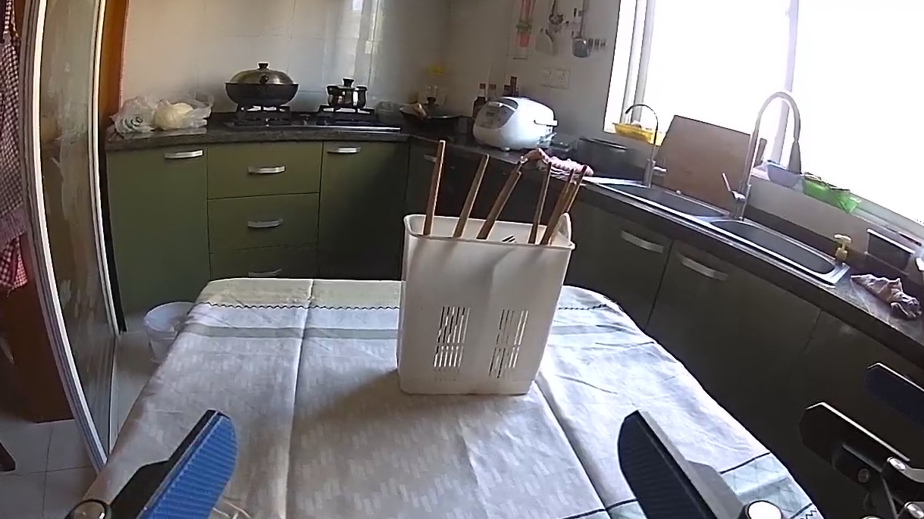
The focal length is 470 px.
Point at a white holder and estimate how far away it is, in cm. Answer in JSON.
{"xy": [478, 313], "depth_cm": 40.3}
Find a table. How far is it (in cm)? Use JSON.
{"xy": [353, 473], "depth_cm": 33.5}
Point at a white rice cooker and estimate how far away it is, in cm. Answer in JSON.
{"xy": [515, 122], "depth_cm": 168.0}
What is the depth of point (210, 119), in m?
1.837
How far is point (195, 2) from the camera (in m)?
1.690
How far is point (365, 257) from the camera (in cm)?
211.9
